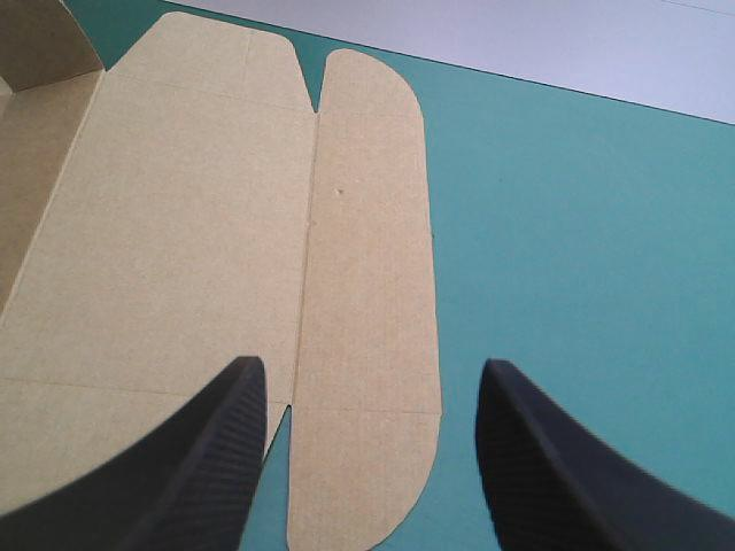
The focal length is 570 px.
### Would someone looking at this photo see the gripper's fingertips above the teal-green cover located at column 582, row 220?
no

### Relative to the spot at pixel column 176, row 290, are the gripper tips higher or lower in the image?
lower

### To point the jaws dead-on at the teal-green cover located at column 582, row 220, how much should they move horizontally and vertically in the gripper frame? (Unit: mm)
right by 178 millimeters, then down by 73 millimeters

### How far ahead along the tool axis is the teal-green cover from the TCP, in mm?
351 millimeters

